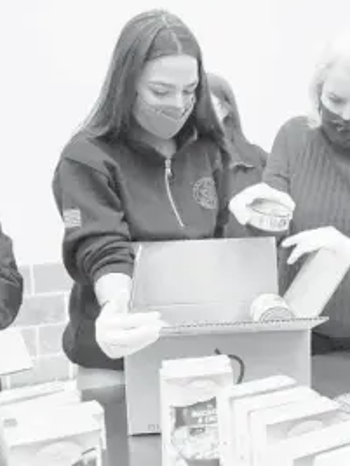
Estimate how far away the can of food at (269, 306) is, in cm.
137.0
